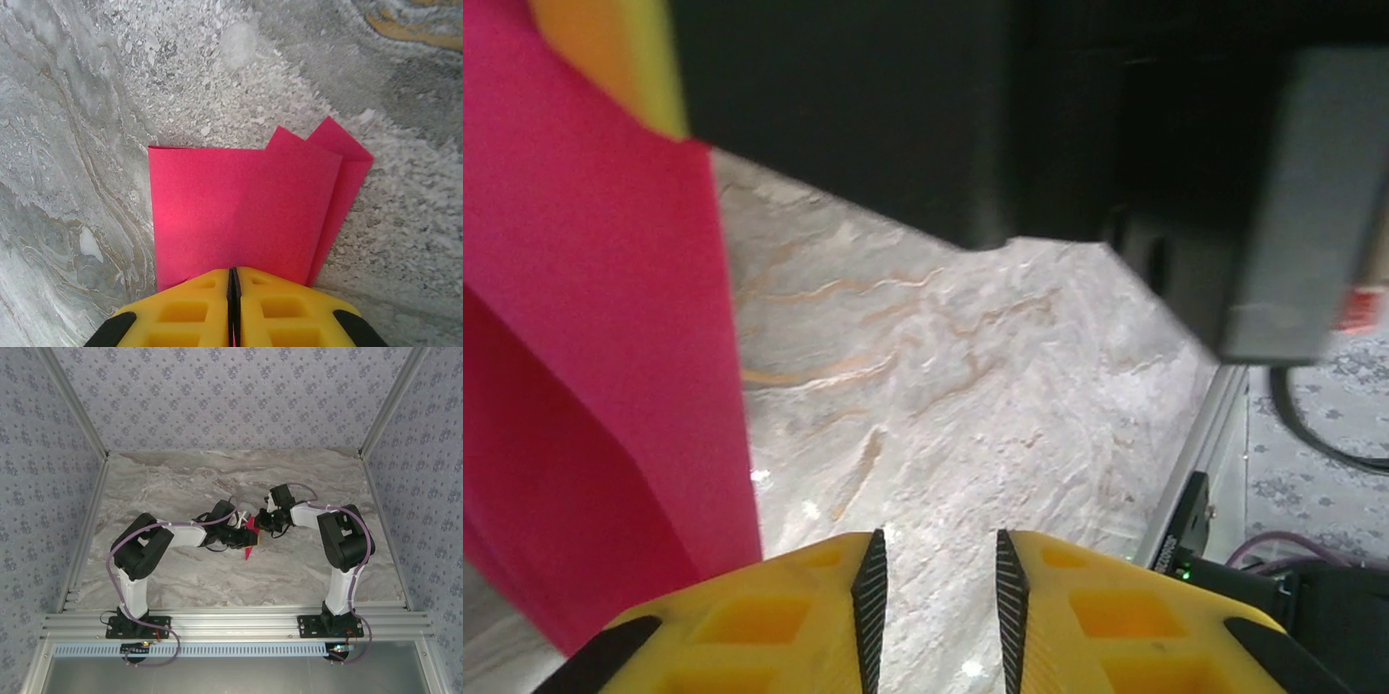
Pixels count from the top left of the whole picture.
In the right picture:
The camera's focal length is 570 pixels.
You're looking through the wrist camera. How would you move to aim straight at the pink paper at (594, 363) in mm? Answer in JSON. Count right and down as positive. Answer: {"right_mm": -53, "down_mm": -32}
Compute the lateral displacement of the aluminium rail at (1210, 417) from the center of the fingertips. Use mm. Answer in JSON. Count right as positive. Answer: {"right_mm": 223}
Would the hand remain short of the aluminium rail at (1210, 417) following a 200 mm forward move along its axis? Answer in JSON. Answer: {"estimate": true}
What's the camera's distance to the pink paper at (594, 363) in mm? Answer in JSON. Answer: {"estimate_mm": 86}
